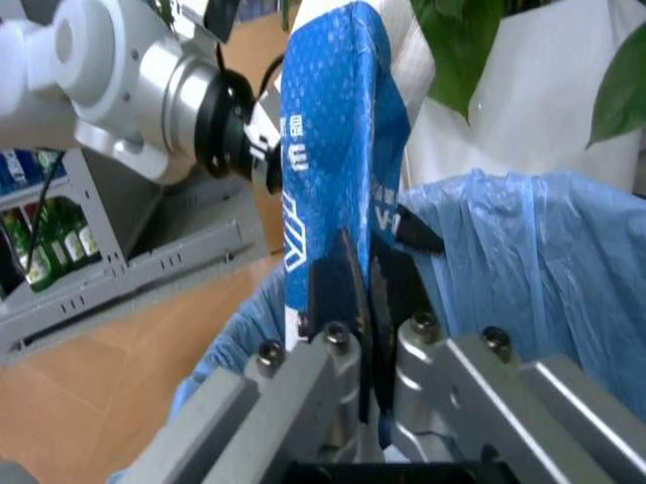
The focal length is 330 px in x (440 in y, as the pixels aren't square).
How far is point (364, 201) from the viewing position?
0.404 ft

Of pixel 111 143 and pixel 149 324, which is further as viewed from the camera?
pixel 149 324

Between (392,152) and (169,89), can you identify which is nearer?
(392,152)

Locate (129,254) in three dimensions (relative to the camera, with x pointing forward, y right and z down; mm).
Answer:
(1247, -733, 24)

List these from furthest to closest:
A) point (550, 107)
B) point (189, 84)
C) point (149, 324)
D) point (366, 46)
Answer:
point (149, 324)
point (550, 107)
point (189, 84)
point (366, 46)

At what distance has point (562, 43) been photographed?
1.287ft

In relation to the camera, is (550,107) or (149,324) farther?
(149,324)

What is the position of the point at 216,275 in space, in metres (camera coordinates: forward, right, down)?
(1.195, -0.380, 0.081)

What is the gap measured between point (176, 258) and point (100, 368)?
0.40 m

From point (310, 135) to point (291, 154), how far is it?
0.01m

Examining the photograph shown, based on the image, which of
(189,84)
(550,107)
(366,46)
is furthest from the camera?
(550,107)

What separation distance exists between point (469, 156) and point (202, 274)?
1012 millimetres

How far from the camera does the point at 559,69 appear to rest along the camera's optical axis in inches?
15.89

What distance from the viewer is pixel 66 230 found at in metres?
1.23

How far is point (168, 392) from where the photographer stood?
0.78 metres

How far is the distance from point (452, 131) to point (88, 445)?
2.907 ft

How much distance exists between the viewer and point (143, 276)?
1.23 metres

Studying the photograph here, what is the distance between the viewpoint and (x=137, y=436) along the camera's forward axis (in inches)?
27.59

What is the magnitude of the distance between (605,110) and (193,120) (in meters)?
0.36

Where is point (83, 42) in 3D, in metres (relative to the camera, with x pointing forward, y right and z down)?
(0.255, -0.188, -0.121)

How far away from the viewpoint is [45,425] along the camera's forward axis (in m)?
0.81

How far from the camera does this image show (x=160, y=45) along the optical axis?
0.877ft

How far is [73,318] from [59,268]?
156 millimetres
